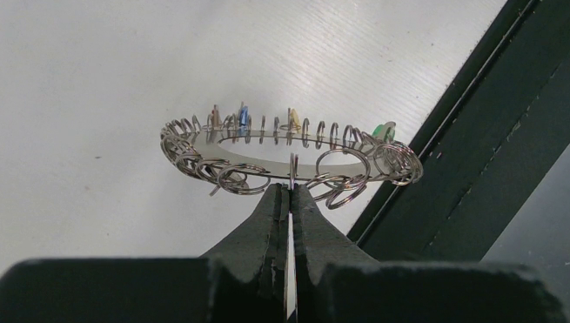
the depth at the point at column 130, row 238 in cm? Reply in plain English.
About 42.5cm.

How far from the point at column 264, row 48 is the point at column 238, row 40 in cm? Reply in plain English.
I'd say 2.7cm.

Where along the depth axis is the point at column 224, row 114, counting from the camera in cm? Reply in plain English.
Somewhere near 40.1cm.

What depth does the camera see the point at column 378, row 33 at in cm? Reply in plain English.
Roughly 39.1cm.

